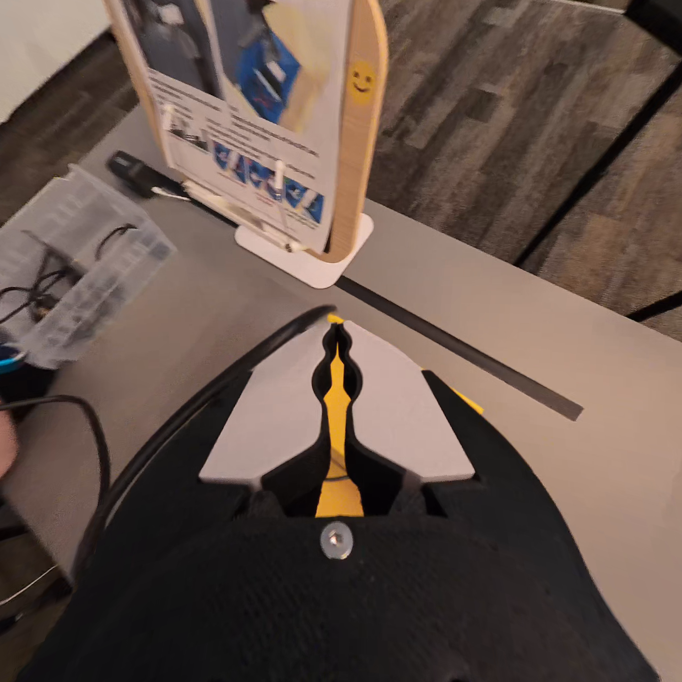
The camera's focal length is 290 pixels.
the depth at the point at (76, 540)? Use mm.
421 millimetres
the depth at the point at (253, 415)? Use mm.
79 millimetres
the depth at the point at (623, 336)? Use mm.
416 millimetres
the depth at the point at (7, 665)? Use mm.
368 millimetres
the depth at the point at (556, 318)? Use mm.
435 millimetres
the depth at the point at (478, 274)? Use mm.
469 millimetres
